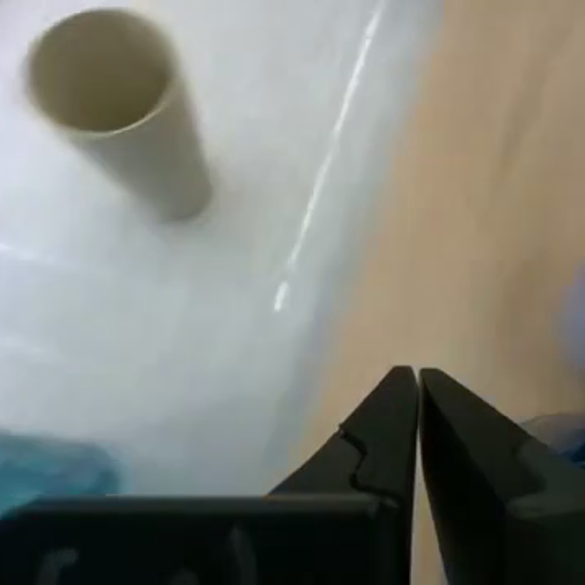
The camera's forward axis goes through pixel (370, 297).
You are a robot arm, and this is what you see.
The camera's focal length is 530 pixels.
Give the position of the tan cup in the camera frame (x right, y up, z backward), in centimetres. -> (-15.3, 12.8, -29.9)
